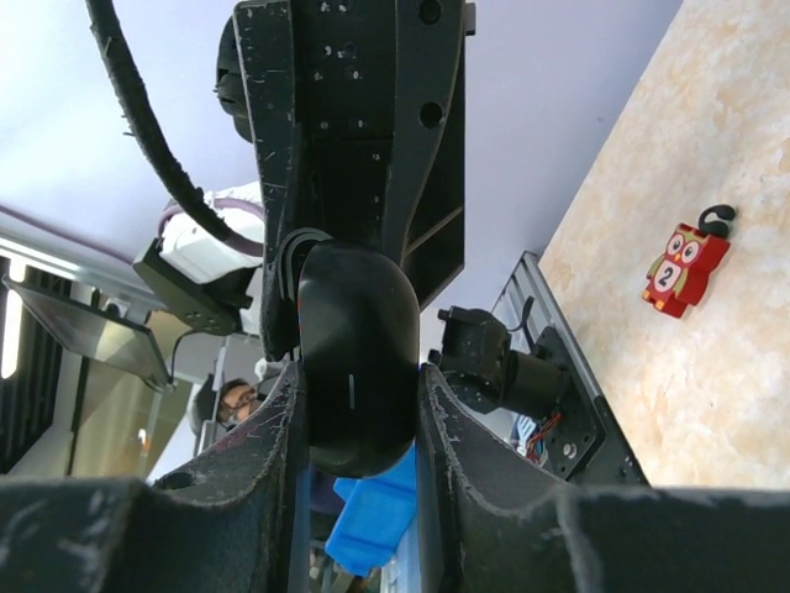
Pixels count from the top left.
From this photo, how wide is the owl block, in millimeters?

46

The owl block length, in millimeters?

68

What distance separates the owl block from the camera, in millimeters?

411

